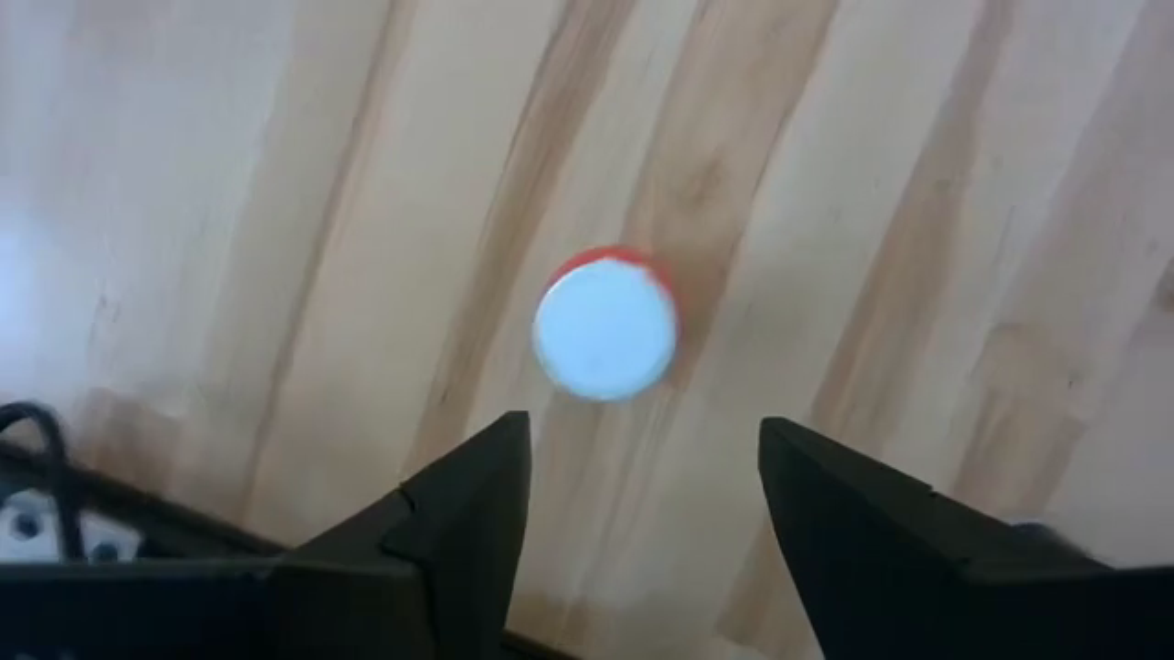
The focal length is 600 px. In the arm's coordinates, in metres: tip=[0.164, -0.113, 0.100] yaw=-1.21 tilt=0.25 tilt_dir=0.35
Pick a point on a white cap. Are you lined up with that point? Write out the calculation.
White cap: at (606, 319)
Where the gripper would land: (621, 360)
Offset right in the picture ≈ -0.007 m
Offset up in the picture ≈ 0.021 m
Picture right, in the arm's axes = (cos(yaw), sin(yaw)) = (cos(-1.21), sin(-1.21)) = (0.353, -0.936)
Picture up, in the arm's axes = (-sin(yaw), cos(yaw)) = (0.936, 0.353)
Move = offset right × picture right + offset up × picture up = -0.007 × (0.353, -0.936) + 0.021 × (0.936, 0.353) = (0.017, 0.014) m
Target = tip + move = (0.164, -0.113) + (0.017, 0.014) = (0.181, -0.099) m
Distance to move = √(0.017² + 0.014²) = 0.022 m
Lined up (within 0.02 m)? 0.022 ≥ 0.02, so no
